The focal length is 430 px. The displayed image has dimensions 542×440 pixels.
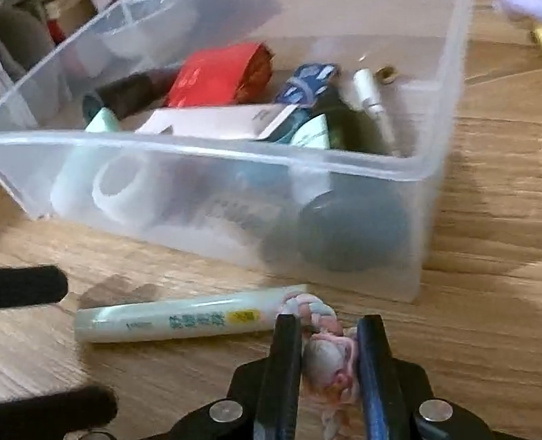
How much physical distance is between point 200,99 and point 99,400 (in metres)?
0.178

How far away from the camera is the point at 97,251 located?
0.727 ft

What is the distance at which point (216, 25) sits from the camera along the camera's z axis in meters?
0.270

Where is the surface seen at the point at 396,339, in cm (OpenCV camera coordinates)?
(4.4, 4.3, 14.3)

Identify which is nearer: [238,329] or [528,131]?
[238,329]

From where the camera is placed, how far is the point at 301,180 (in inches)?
4.53

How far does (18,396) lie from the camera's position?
0.173m

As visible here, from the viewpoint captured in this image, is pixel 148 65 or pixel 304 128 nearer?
pixel 304 128

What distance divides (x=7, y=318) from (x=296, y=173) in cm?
20.0

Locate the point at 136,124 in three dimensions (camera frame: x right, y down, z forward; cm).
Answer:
(-8.3, -5.8, 24.9)

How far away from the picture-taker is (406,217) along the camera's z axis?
0.365 feet

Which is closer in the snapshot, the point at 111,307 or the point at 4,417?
the point at 4,417

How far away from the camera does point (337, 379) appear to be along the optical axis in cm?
10.5

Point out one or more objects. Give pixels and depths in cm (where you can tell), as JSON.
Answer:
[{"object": "clear plastic bin", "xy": [441, 70]}, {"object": "pastel braided hair tie", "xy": [331, 367]}, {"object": "pale green tube", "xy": [187, 322], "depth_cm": 16.0}]

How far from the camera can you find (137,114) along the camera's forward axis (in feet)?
0.843

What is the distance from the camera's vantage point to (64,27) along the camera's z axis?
0.336 m

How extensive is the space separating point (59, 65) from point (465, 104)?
26.0 cm

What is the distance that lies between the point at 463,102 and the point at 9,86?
0.377m
